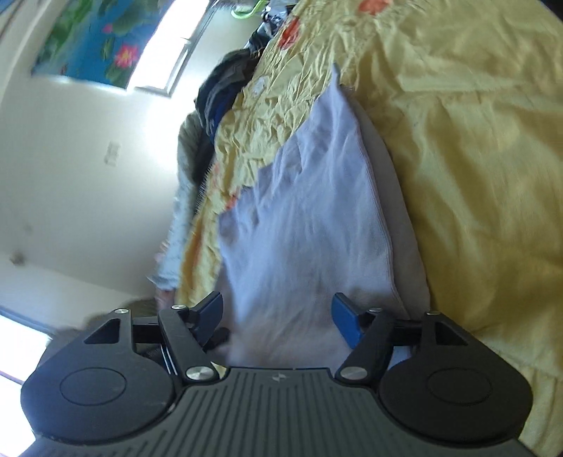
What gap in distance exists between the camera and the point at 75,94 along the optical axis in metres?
1.401

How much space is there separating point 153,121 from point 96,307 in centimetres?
156.3

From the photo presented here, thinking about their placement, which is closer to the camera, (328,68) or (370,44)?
(370,44)

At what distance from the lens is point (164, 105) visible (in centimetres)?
177.0

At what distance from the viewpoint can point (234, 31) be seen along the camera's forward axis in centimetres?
171.8

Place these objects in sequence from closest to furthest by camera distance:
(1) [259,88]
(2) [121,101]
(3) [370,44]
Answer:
(3) [370,44]
(1) [259,88]
(2) [121,101]

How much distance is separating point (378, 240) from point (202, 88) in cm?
75.8

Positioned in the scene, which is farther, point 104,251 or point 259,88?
point 104,251

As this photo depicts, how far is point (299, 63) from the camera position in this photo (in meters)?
0.333

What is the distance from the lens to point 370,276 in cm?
13.3

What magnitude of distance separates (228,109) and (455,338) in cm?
78.0

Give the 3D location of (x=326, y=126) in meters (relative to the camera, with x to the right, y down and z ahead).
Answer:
(0.042, -0.097, 0.215)

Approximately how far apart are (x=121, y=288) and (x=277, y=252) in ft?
7.642

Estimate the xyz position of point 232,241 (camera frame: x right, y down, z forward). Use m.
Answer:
(-0.067, 0.008, 0.378)

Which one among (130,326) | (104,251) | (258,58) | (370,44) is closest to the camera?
(130,326)

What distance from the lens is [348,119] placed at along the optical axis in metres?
0.170

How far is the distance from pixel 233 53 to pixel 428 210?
32.40 inches

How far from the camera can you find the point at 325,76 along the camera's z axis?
25.1 centimetres

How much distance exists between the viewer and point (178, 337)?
7.2cm

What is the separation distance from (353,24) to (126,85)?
2.106m

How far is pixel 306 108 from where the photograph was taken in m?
0.278

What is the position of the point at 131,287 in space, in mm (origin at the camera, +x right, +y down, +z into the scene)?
(-1332, 461, 2076)

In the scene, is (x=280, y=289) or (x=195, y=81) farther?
(x=195, y=81)
